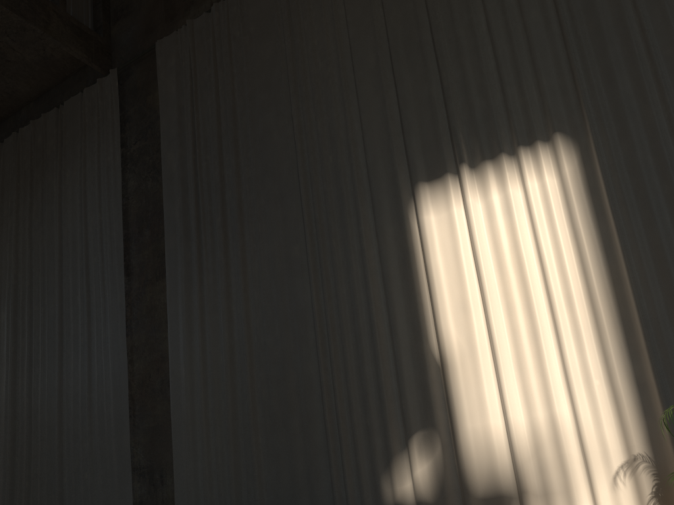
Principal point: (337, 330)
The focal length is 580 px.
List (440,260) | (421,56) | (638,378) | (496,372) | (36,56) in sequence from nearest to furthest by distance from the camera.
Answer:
1. (638,378)
2. (496,372)
3. (440,260)
4. (421,56)
5. (36,56)

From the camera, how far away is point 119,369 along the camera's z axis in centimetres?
909

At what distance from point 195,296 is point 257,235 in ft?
4.27

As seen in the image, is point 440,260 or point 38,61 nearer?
point 440,260

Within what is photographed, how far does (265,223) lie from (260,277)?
0.76 metres

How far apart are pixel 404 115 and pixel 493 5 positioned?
5.13 ft

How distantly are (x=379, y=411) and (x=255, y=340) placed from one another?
210 cm

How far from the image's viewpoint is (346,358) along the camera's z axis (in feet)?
22.9

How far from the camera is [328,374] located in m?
7.13

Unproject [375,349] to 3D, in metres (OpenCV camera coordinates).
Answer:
(0.45, 0.22, 6.79)

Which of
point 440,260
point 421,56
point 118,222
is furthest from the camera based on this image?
point 118,222

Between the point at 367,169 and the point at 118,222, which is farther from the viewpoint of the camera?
the point at 118,222

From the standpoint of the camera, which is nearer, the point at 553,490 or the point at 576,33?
the point at 553,490

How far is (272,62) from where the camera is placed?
27.6ft

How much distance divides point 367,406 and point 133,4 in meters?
8.88

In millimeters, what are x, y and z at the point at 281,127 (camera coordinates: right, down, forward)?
(-780, -2846, 8113)

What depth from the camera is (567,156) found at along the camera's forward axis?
6050 millimetres

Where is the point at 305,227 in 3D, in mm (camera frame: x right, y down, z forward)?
(-418, -1348, 7577)

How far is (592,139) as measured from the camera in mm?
5892

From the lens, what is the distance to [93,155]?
1025 cm

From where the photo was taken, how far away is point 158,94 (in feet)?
31.5

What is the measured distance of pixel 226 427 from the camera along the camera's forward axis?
7.85 metres

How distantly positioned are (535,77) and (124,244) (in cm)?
678
